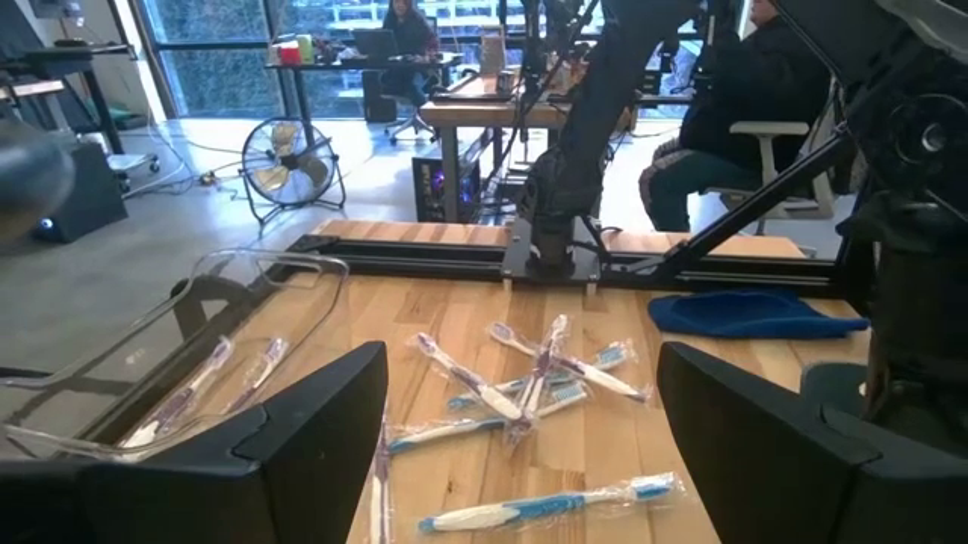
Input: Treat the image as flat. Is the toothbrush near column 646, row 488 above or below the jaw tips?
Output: Below.
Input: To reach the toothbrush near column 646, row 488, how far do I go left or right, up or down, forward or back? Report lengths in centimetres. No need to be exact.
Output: 11 cm to the right, then 21 cm down, then 19 cm forward.
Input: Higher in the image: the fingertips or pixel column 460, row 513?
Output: The fingertips.
